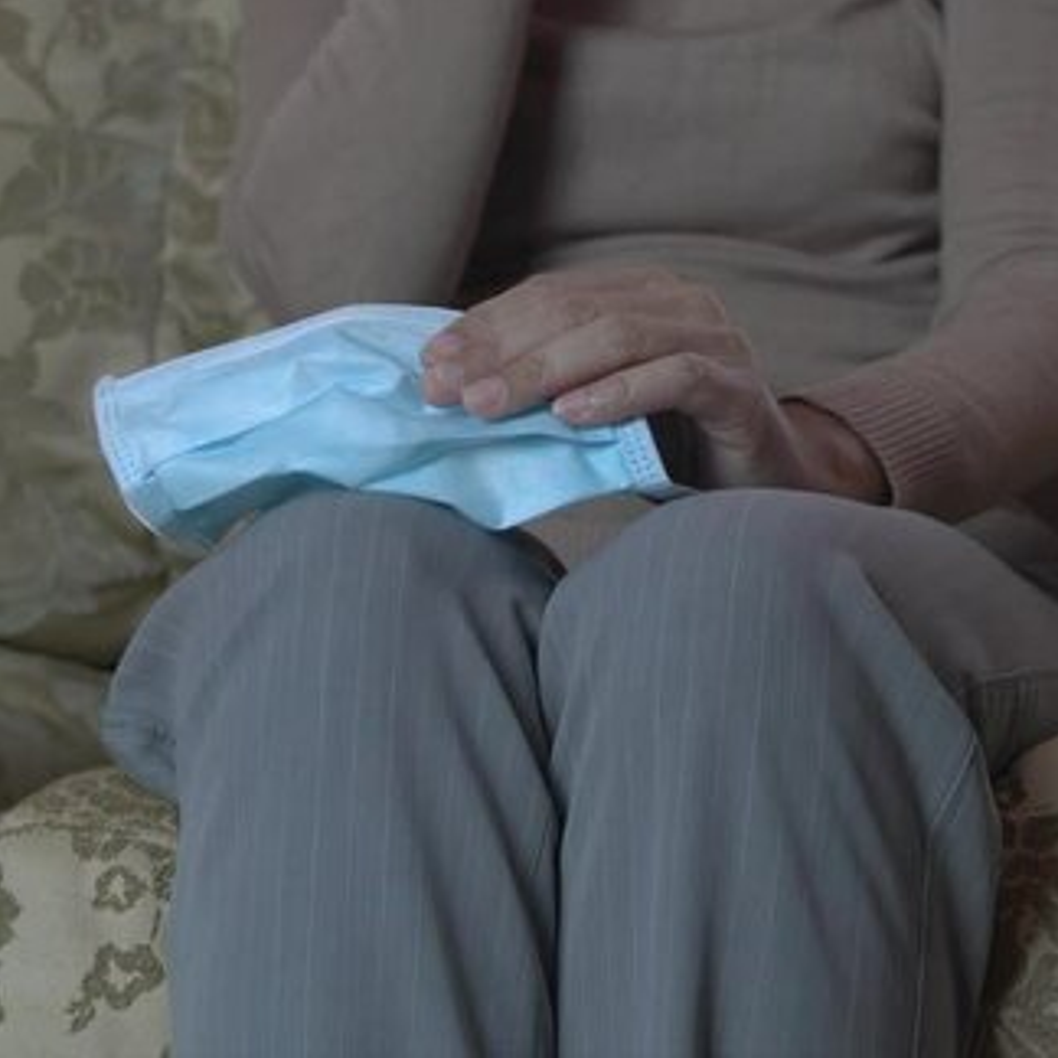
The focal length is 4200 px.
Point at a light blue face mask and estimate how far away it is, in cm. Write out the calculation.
Location: (344, 432)
Opposite edges: (96, 413), (657, 458)
Apparent span = sqrt((657 - 96)**2 + (458 - 413)**2) = 563 px
Physical span ~ 16.5 cm
Depth = focal length * physical span / apparent span = 4200 * 16.5 / 563 = 123.1 cm
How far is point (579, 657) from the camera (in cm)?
116.2
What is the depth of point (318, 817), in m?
1.128
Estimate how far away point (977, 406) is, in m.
1.387
